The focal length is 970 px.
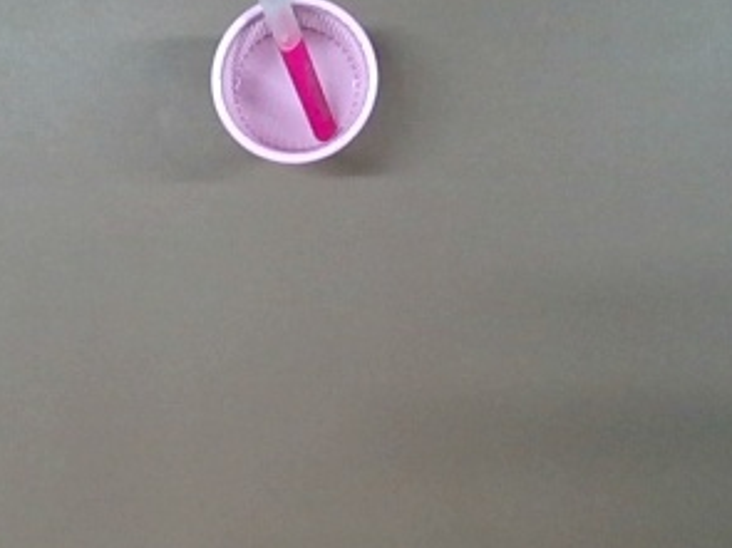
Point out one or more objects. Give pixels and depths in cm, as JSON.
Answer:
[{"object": "cup", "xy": [229, 110], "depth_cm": 53.4}, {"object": "marker", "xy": [308, 95], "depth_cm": 57.3}]

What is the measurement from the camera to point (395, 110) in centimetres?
63.0

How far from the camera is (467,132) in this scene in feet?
2.082

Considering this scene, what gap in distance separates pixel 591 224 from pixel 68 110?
34.9 centimetres

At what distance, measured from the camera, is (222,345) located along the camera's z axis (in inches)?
25.32

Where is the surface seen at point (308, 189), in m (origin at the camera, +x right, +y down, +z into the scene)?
(-0.039, -0.055, 0.633)

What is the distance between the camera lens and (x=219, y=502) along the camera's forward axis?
657mm

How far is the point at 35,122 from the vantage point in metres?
0.617

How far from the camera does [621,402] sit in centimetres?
66.4

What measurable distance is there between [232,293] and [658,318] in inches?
11.00

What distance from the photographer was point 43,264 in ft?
2.062

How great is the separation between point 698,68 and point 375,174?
8.27 inches

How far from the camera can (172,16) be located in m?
0.614

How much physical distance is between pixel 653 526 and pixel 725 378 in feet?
0.364

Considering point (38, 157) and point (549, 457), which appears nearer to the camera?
point (38, 157)

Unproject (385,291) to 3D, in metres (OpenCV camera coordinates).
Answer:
(0.011, 0.012, 0.645)
